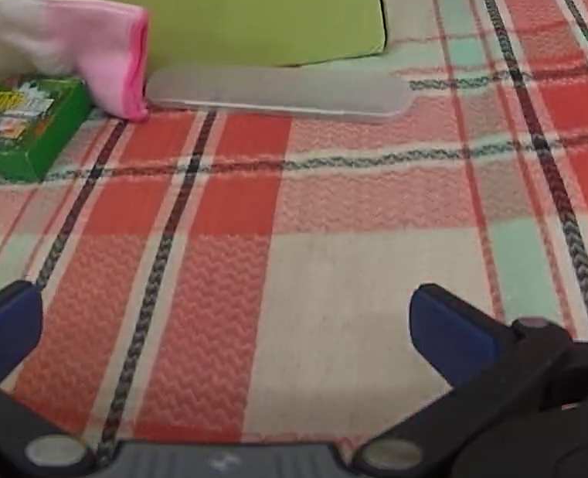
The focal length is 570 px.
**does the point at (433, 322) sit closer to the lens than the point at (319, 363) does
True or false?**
true

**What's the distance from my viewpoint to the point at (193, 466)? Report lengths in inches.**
2.3 inches

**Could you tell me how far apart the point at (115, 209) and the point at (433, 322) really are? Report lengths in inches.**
6.5 inches

